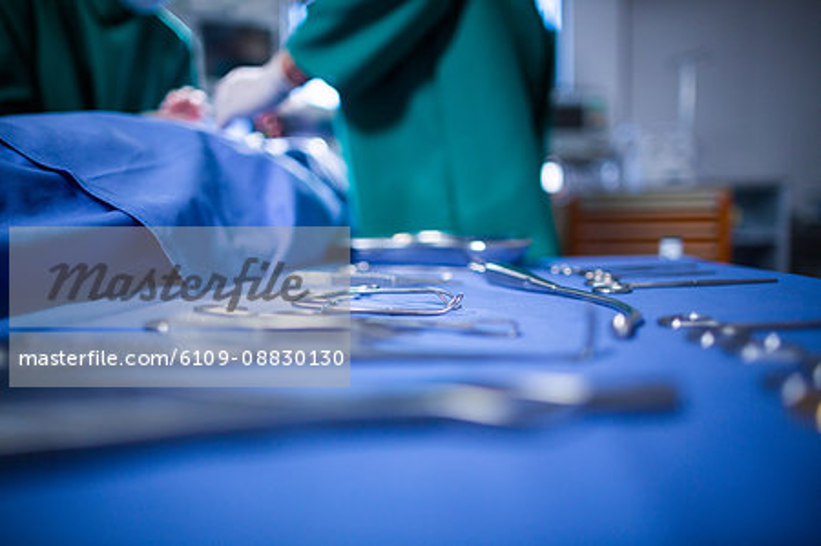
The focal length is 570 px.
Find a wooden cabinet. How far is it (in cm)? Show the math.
Pixel: (652, 223)
Edges: (566, 227), (730, 220)
Size in the image = √((730 - 566)² + (227 - 220)²) = 164 px
True size ≈ 45.8 cm
Depth = focal length · true size / size in the image = 570 · 45.8 / 164 = 159.2 cm
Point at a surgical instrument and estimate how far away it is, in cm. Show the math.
Pixel: (325, 324)
Edges: (146, 324), (519, 331)
Size in the image = √((519 - 146)² + (331 - 324)²) = 373 px
True size ≈ 20.7 cm
Depth = focal length · true size / size in the image = 570 · 20.7 / 373 = 31.6 cm
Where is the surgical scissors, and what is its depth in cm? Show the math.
Pixel: (670, 285)
Edges: (592, 289), (778, 280)
Size in the image = √((778 - 592)² + (289 - 280)²) = 186 px
True size ≈ 13.6 cm
Depth = focal length · true size / size in the image = 570 · 13.6 / 186 = 41.7 cm
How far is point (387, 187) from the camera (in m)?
0.752
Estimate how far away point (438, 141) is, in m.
0.736
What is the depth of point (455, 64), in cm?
70.3
